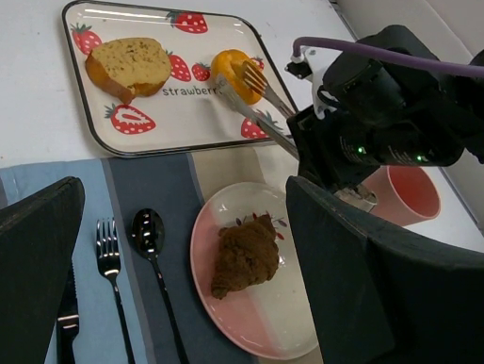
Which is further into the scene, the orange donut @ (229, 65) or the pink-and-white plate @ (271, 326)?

The orange donut.

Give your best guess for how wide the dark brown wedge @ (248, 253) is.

Approx. 76 millimetres.

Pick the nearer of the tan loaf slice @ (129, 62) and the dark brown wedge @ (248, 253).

The dark brown wedge.

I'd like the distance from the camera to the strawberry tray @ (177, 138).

Approx. 499 millimetres.

